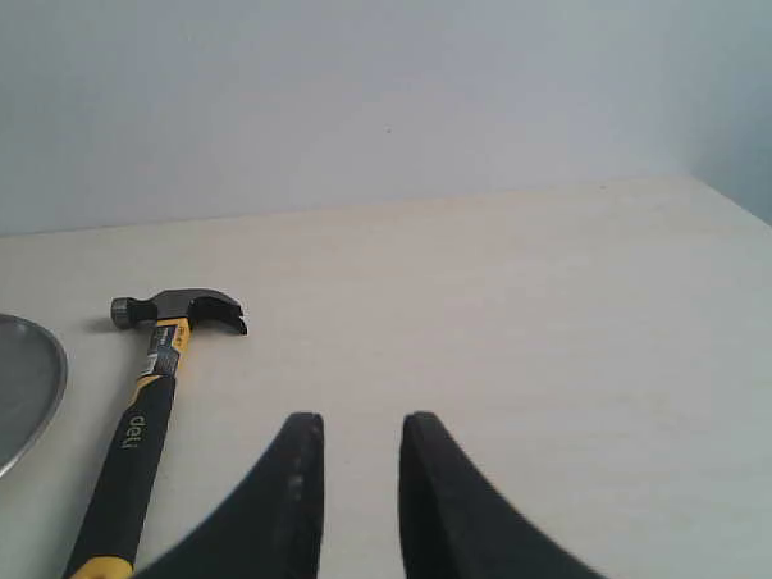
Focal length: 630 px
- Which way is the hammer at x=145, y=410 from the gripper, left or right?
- Left, I think.
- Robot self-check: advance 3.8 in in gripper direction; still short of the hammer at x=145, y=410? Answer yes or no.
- yes
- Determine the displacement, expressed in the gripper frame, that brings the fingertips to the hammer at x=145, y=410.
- It's 5.1 in left, 5.2 in down and 9.1 in forward in the gripper's frame.
